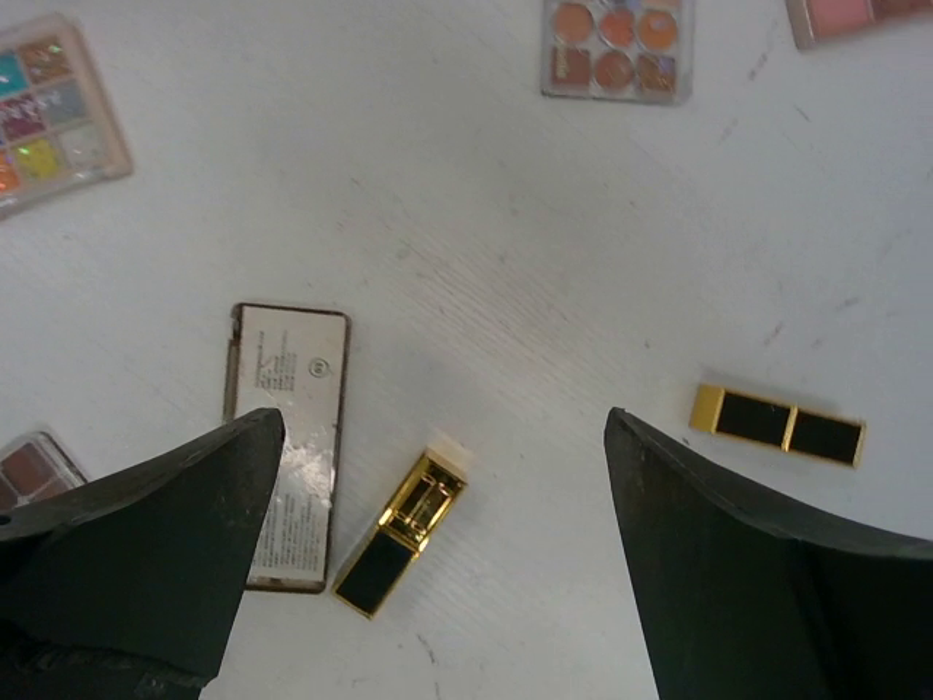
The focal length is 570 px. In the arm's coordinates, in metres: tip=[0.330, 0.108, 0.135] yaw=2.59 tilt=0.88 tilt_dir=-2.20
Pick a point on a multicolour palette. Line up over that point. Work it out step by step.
Multicolour palette: pixel (610, 50)
Going straight down, the gripper lands at: (429, 391)
Offset right in the picture ~ 0.083 m
Offset up in the picture ~ 0.159 m
Picture right, in the arm's axes = (cos(yaw), sin(yaw)) = (cos(2.59), sin(2.59)) = (-0.852, 0.524)
Picture up, in the arm's axes = (-sin(yaw), cos(yaw)) = (-0.524, -0.852)
Move = offset right * picture right + offset up * picture up = 0.083 * (-0.852, 0.524) + 0.159 * (-0.524, -0.852) = (-0.154, -0.092) m
Target = tip + move = (0.330, 0.108) + (-0.154, -0.092) = (0.176, 0.016) m
Distance to move = sqrt((-0.154)**2 + (-0.092)**2) = 0.179 m
Already lined up (within 0.02 m)? 0.179 >= 0.02, so no
